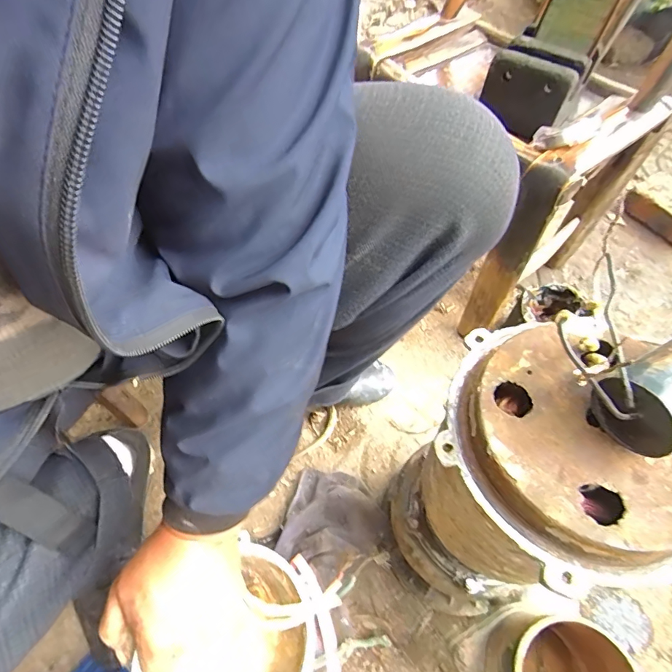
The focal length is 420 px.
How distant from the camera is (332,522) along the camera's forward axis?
53.6 centimetres

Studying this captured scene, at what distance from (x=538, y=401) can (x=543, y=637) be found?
34.6cm

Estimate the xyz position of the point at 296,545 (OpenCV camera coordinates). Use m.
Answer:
(-0.050, 0.263, 0.529)

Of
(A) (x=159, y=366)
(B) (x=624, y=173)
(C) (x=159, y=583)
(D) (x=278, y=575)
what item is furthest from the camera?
(B) (x=624, y=173)

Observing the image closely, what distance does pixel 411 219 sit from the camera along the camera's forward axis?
269 millimetres

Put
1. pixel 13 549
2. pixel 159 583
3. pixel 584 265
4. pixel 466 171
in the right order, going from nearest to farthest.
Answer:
pixel 466 171 < pixel 159 583 < pixel 13 549 < pixel 584 265

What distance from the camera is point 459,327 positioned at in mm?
729

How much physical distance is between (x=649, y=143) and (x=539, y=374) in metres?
0.526

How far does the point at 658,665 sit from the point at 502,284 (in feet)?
1.593

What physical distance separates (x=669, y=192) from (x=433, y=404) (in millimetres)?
699

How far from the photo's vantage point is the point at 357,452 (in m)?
0.622

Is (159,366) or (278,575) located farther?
(278,575)

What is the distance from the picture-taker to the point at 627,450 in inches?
9.10

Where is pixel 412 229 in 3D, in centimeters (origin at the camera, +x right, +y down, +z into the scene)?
(5.0, -6.9, 27.3)

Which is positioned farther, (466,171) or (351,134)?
(466,171)

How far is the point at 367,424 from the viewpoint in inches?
25.26

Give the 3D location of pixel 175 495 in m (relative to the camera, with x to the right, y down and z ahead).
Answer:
(-0.119, 0.118, 0.311)

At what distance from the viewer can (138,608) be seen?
32.8 centimetres

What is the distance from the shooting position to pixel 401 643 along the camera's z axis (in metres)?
0.493

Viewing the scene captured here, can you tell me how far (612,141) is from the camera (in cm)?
56.2

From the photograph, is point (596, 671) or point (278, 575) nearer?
point (596, 671)

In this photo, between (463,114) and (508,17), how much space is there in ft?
4.846

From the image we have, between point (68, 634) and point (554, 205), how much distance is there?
0.760m
